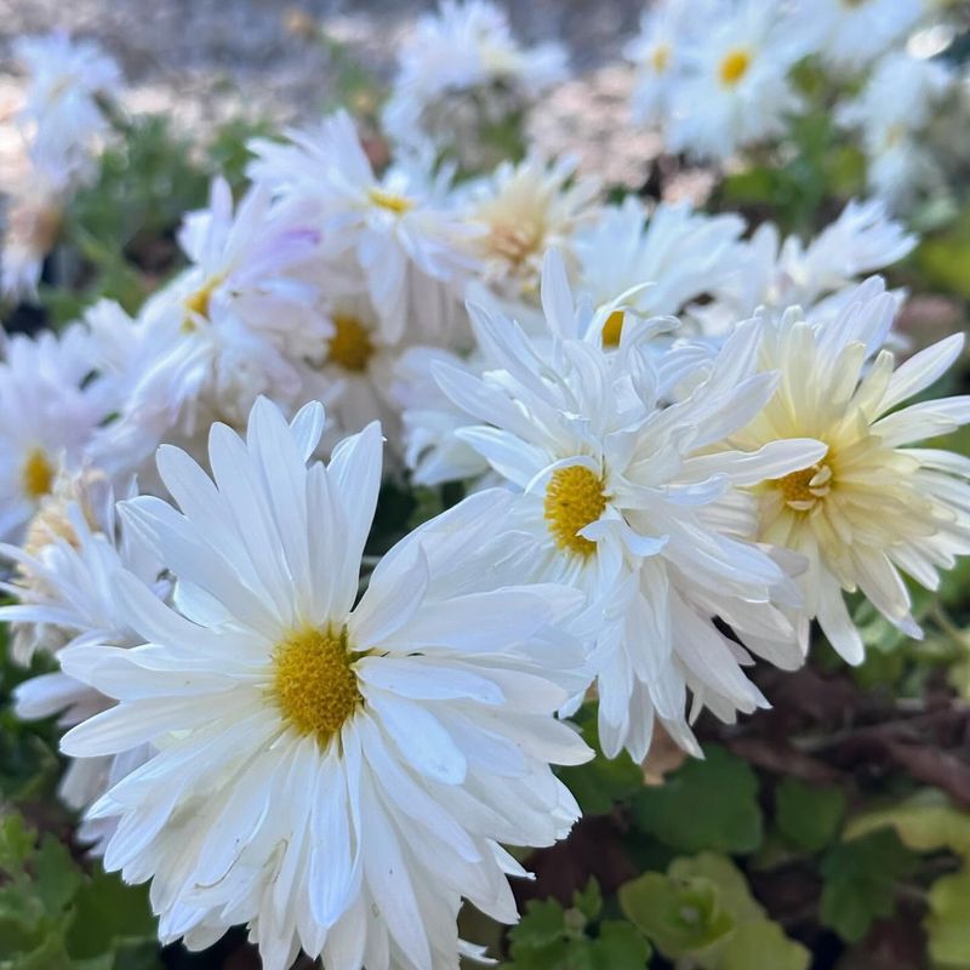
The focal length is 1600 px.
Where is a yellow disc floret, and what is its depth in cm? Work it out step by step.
Pixel: (315, 682)
Opposite edges: (309, 627), (321, 743)
Size in pixels = √((321 - 309)² + (743 - 627)²) = 117 px
Real size ≈ 1.5 cm
Depth = focal length × real size / size in pixels = 1600 × 1.5 / 117 = 20.5 cm
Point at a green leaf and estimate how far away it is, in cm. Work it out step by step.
Pixel: (705, 805)
Opposite edges: (633, 814), (757, 799)
Size in pixels = √((757 - 633)² + (814 - 799)²) = 125 px
Real size ≈ 2.1 cm
Depth = focal length × real size / size in pixels = 1600 × 2.1 / 125 = 26.9 cm
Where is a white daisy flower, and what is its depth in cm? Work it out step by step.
Pixel: (635, 508)
Opposite edges: (548, 261), (730, 719)
Size in pixels = √((730 - 548)² + (719 - 261)²) = 493 px
Real size ≈ 6.2 cm
Depth = focal length × real size / size in pixels = 1600 × 6.2 / 493 = 20.1 cm
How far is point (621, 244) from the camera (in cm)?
27.9
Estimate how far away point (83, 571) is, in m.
0.23
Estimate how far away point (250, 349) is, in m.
0.26
